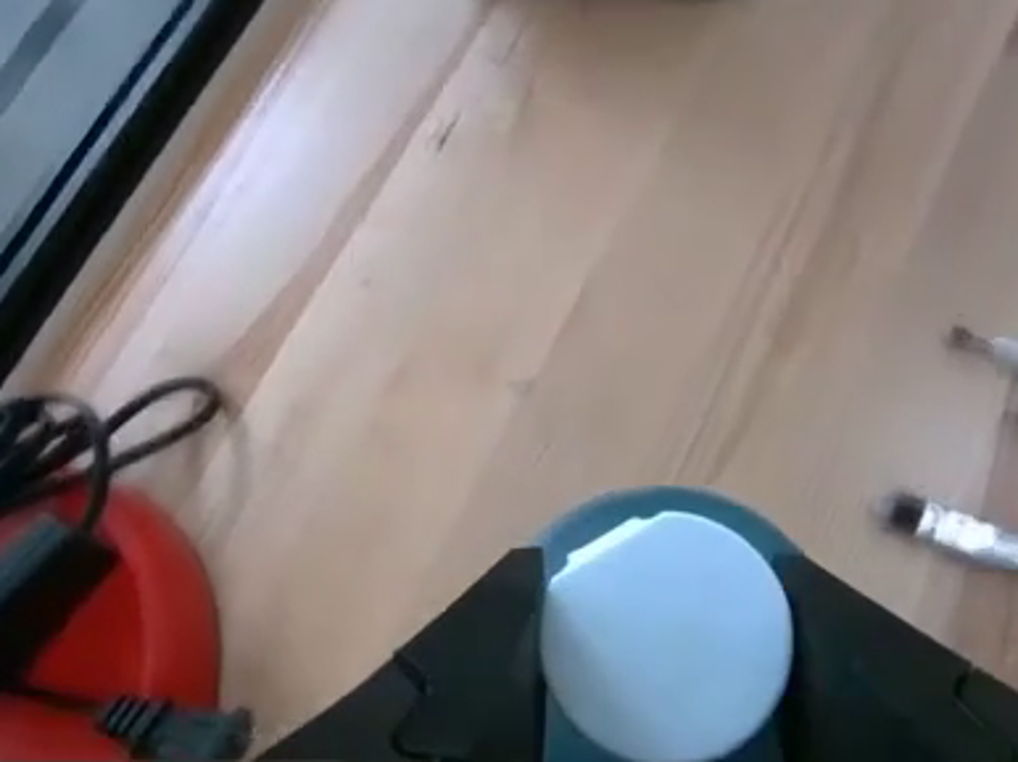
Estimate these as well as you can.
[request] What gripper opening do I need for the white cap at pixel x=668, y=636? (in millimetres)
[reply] My estimate is 26 millimetres.
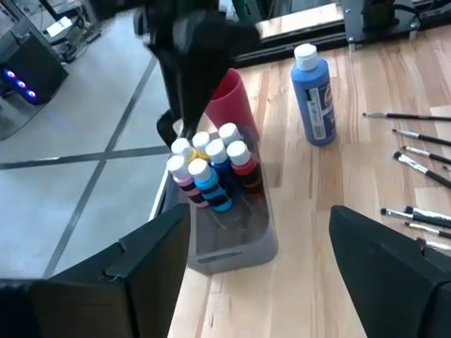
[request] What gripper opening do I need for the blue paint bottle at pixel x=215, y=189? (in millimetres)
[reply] My estimate is 35 millimetres.
